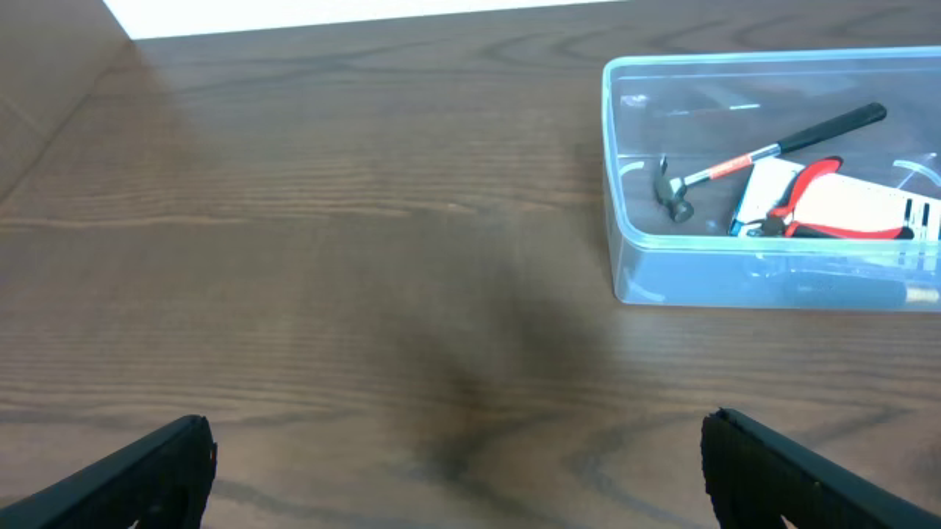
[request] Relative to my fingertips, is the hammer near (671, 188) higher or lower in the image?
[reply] In the image, the hammer near (671, 188) appears higher than the fingertips.
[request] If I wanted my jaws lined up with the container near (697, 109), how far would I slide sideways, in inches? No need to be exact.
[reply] Probably 7 inches right.
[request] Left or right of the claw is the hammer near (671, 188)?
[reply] Confirmed: right.
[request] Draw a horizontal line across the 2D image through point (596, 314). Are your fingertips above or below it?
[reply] In the 2D image, the fingertips are below point (596, 314).
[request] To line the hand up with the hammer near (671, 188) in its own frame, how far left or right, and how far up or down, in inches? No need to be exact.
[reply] Move 7 inches right and 2 inches down.
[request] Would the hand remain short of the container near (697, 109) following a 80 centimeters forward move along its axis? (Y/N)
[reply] N
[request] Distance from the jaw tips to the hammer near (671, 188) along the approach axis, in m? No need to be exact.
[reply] Close to 0.33 meters.
